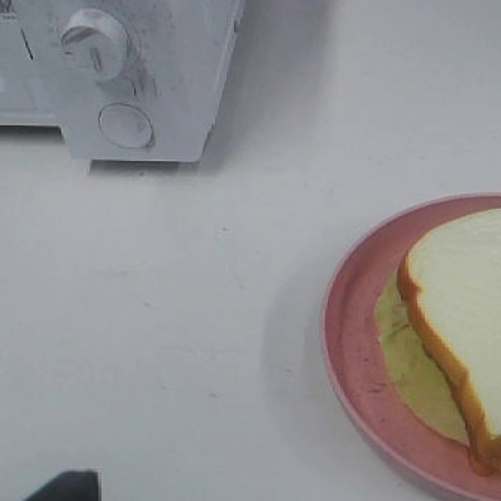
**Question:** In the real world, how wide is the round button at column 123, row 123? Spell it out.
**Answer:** Three centimetres.

